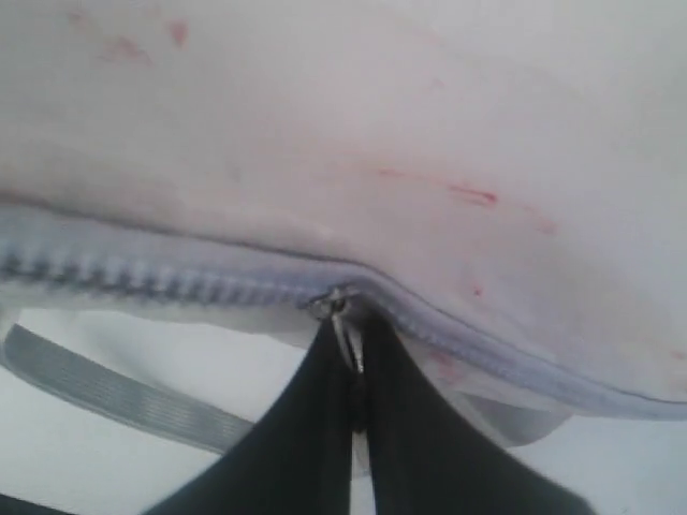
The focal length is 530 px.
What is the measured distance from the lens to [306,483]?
6.2cm

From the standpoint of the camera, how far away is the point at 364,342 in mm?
106

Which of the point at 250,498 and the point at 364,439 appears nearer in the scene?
the point at 250,498

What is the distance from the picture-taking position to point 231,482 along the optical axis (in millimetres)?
63

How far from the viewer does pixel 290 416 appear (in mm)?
80

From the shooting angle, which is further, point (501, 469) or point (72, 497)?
point (72, 497)

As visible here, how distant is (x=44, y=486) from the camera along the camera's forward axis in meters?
0.251

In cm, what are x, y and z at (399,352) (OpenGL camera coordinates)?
(1.1, -2.2, -9.9)

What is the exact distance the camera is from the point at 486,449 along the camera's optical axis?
70 mm

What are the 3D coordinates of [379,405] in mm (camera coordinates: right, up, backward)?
(6, -27, -82)

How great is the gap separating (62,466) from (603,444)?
0.878 feet

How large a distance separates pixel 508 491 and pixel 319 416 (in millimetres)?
31

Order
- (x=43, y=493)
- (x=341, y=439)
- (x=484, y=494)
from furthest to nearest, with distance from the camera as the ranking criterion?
(x=43, y=493) > (x=341, y=439) > (x=484, y=494)

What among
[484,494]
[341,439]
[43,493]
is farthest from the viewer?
[43,493]

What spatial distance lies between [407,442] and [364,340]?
0.118 feet

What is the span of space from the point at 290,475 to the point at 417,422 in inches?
0.85

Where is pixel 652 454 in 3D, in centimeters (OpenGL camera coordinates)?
(16.4, -11.6, -28.2)

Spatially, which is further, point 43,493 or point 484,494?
point 43,493

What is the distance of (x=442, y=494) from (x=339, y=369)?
40 millimetres

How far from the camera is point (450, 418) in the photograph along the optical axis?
0.077 meters

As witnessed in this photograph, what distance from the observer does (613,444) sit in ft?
0.912

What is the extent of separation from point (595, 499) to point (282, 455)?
28.5cm

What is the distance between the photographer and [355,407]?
0.356ft
